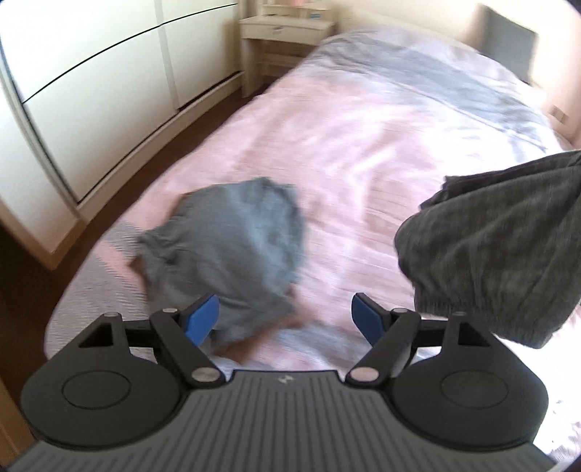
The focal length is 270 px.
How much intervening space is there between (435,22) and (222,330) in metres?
2.003

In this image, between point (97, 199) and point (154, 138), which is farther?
point (154, 138)

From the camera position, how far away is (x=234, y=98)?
1.977m

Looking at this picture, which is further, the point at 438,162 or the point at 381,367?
the point at 438,162

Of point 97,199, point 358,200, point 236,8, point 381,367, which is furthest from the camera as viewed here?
point 236,8

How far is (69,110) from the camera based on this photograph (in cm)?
84.9

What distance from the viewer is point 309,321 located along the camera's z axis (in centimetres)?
39.9

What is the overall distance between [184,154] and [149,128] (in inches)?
11.39

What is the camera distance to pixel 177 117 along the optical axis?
5.221 feet

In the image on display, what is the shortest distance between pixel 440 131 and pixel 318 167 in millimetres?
538

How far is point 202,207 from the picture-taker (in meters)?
0.433

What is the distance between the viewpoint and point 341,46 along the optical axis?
1.150m

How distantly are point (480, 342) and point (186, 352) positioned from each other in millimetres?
93

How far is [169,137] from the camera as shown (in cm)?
158.7

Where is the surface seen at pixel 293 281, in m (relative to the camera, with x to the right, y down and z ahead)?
(0.012, 0.083, 0.411)

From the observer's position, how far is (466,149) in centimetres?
74.1

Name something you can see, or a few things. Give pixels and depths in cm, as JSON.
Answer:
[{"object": "grey garment", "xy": [232, 250], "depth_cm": 39.6}, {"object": "bed", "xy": [362, 152], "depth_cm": 66.3}, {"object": "small nightstand", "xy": [287, 32], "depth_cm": 145.0}]

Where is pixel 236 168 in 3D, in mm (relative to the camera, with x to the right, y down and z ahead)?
(-112, -135, 598)
